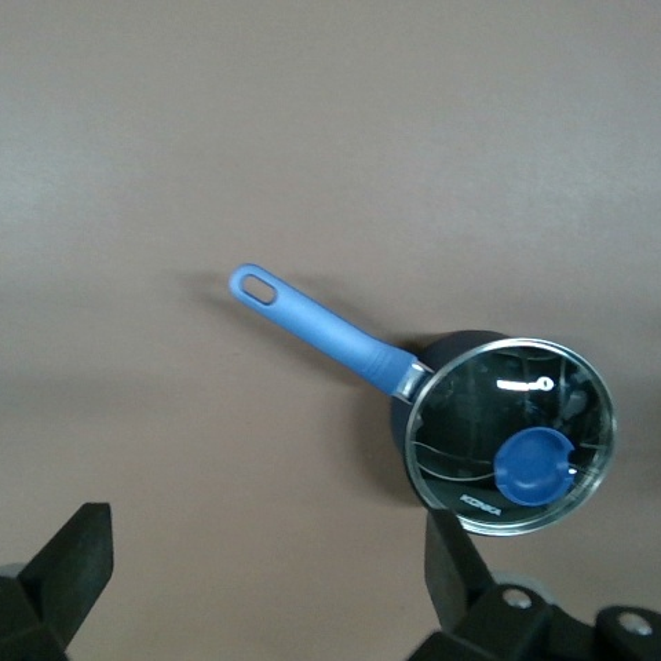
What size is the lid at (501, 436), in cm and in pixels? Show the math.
True size ≈ 16.6 cm
Edge pixels: (408, 436), (613, 436)
Size in pixels = 613 − 408 = 205 px
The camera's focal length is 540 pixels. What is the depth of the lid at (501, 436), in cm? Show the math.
Distance = focal length × true size ÷ size in pixels = 540 × 16.6 ÷ 205 = 43.7 cm
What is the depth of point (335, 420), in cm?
51.4
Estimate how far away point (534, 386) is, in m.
0.41
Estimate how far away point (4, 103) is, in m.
0.45
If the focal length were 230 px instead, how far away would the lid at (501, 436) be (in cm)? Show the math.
Distance = focal length × true size ÷ size in pixels = 230 × 16.6 ÷ 205 = 18.6 cm
